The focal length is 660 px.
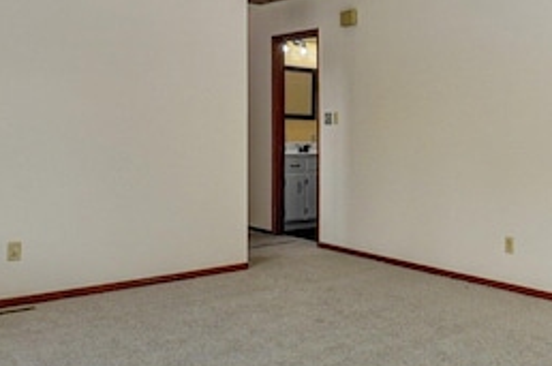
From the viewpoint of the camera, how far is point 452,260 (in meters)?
5.11

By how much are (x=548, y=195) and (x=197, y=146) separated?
277cm

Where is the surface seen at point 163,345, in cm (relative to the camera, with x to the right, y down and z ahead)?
(-56, 86, 381)

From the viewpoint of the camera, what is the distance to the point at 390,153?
18.5 ft

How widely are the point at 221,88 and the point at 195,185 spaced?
802 millimetres

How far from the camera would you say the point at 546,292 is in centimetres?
434

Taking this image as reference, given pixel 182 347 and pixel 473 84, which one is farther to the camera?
pixel 473 84

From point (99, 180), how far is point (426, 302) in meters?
2.49

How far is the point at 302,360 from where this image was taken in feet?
11.2

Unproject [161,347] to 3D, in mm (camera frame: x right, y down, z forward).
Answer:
(-561, 858, 3774)

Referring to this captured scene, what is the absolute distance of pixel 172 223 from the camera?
5420mm

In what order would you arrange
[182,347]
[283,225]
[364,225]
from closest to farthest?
[182,347], [364,225], [283,225]

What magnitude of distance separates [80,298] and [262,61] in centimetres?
349

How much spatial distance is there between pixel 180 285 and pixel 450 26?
9.35ft

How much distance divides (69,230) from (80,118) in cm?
77

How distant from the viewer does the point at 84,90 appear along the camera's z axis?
498 cm

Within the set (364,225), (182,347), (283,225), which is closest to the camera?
(182,347)

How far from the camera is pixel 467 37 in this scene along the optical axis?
4.83 meters

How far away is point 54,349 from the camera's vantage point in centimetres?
385

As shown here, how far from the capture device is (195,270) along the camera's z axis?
18.2 ft

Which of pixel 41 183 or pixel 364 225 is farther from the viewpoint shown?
pixel 364 225

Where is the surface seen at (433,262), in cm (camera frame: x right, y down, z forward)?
(130, 65, 530)

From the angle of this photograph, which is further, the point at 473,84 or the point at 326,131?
the point at 326,131
